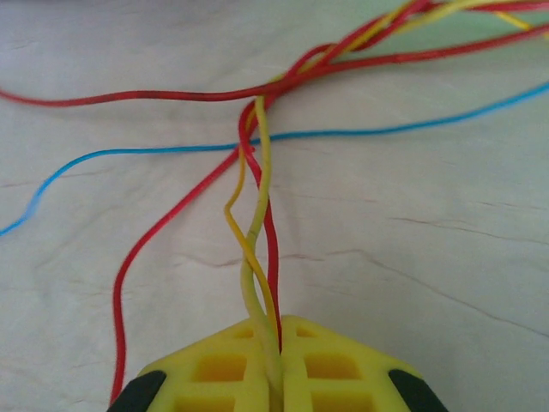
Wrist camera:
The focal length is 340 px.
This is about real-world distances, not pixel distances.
point column 539, row 161 → point column 443, row 179 length	28mm
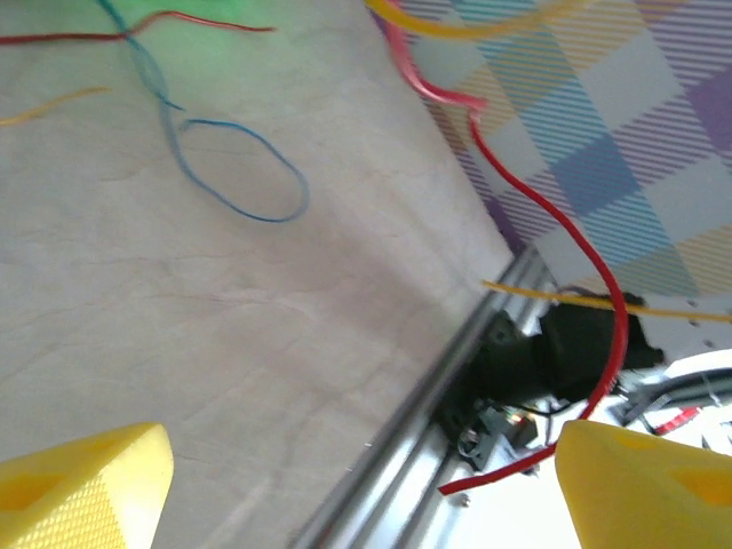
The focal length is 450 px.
point column 482, row 443 → point column 256, row 348 length	232mm
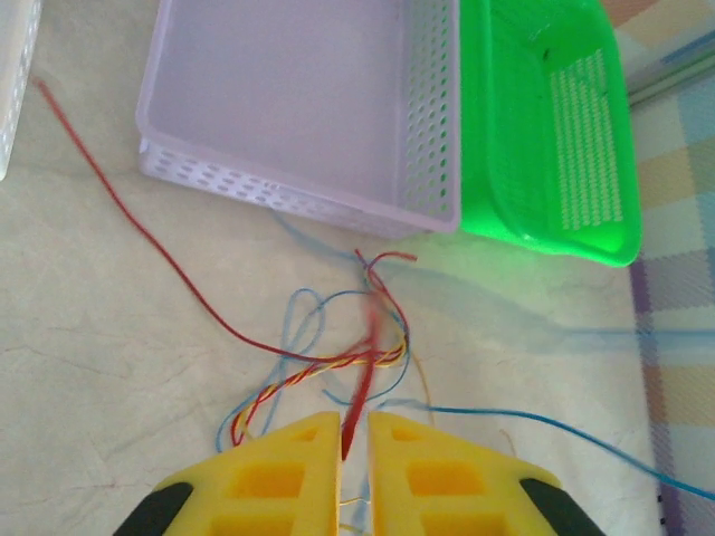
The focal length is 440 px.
point column 158, row 203 → point column 378, row 491 length	306mm
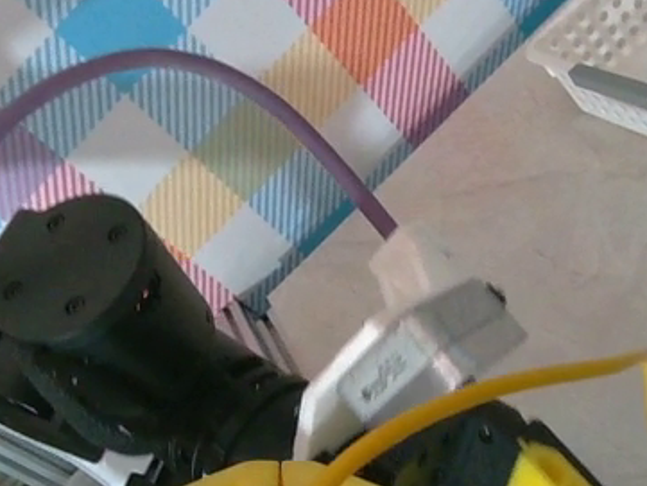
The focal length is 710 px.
point column 468, row 94 → point column 407, row 262 length	636mm
